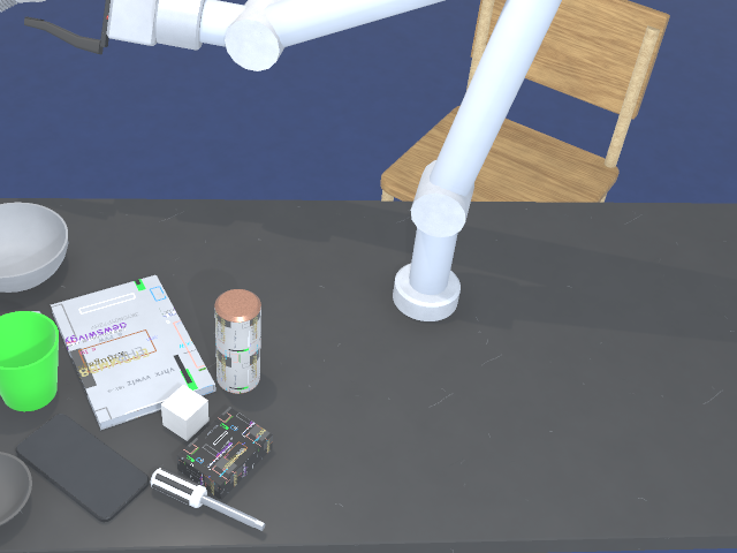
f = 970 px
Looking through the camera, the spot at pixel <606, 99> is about 224 centimetres away.
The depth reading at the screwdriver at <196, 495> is 104 centimetres.
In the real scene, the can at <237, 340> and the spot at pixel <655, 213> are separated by 73 centimetres, point to point.
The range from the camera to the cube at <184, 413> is 110 centimetres.
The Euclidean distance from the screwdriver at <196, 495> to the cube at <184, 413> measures 10 centimetres.
